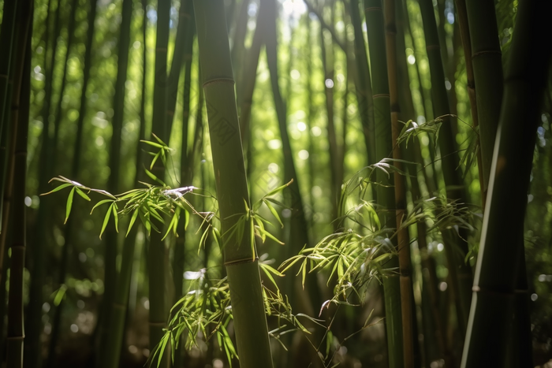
> Looking at this photo, what's the depth of the bamboo node at pixel (240, 261)?
(A) 2.63 meters
(B) 1.36 meters
B
> how long is the bamboo segment joint at pixel (492, 291)
(A) 0.19 meters
(B) 0.31 meters
(C) 0.12 meters
(D) 0.08 meters
D
> Is the bamboo leaf at pixel (69, 203) small enough across to fit a 0.034 meters opening?
(A) Yes
(B) No
A
> Work out how long the bamboo node at pixel (240, 261) is.
(A) 0.07 meters
(B) 0.15 meters
A
